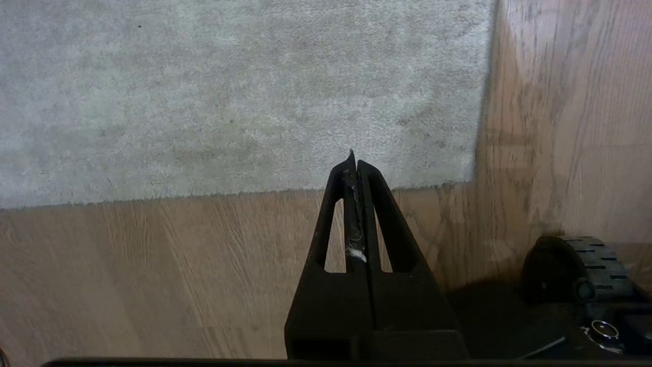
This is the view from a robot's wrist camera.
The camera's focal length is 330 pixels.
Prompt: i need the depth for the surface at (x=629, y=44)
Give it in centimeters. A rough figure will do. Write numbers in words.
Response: forty centimetres

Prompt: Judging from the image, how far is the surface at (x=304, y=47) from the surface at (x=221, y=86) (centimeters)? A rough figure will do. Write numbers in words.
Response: twelve centimetres

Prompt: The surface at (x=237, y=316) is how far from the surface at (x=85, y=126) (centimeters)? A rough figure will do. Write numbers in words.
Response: forty-one centimetres

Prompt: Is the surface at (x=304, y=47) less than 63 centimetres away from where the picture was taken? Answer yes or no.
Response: yes

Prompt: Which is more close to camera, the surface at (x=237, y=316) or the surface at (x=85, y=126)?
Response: the surface at (x=85, y=126)

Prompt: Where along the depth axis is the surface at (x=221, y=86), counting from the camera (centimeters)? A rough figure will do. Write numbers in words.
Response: forty-three centimetres

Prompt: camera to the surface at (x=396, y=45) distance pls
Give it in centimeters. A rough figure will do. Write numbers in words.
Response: forty centimetres

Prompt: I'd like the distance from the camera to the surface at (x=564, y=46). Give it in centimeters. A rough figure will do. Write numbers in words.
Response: forty-one centimetres

